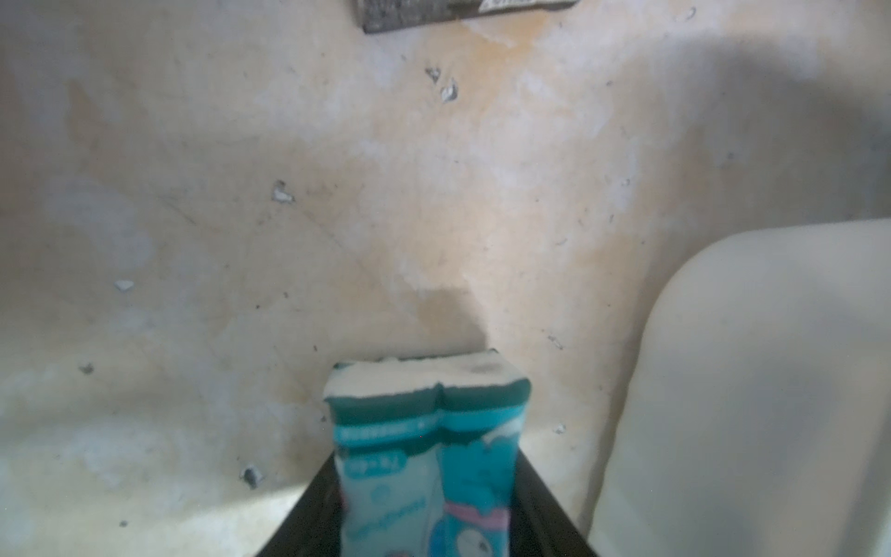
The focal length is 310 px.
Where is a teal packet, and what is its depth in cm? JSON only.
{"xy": [428, 418], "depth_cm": 6.8}
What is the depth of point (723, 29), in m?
0.105
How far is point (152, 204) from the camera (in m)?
0.080
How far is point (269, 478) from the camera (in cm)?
9.6
